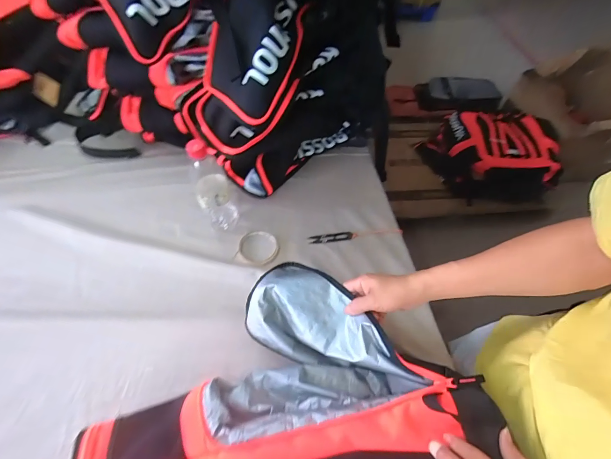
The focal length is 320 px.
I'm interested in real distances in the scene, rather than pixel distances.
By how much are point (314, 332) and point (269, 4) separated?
0.55 metres

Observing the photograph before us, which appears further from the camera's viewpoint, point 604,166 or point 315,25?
point 604,166

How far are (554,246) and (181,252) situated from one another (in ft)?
2.11

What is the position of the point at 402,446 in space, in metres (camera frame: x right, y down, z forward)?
(0.132, 0.293, 0.423)

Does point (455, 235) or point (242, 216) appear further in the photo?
point (455, 235)

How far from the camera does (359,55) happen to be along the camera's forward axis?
2.237 feet

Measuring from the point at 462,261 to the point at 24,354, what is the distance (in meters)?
0.74

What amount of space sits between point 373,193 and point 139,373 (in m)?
0.61

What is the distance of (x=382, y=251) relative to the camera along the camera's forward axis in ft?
2.33

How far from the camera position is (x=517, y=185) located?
1487mm

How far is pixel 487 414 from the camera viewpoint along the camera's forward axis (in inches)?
16.61

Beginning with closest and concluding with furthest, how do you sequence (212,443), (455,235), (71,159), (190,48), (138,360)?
(212,443) → (138,360) → (190,48) → (71,159) → (455,235)

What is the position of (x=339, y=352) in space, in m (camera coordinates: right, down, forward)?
(0.057, 0.199, 0.515)

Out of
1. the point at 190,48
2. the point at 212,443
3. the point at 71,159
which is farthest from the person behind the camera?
the point at 71,159

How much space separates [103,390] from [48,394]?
8.7cm

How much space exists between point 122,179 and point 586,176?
209.7 centimetres

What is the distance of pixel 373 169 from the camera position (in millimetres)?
859

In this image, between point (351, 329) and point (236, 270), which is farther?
point (236, 270)

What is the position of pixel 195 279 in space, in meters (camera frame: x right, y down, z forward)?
(-0.213, 0.099, 0.652)

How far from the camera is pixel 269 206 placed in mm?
756

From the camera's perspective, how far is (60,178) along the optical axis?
2.644 ft

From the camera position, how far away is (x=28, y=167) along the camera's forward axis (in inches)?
32.80

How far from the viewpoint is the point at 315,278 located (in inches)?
21.95
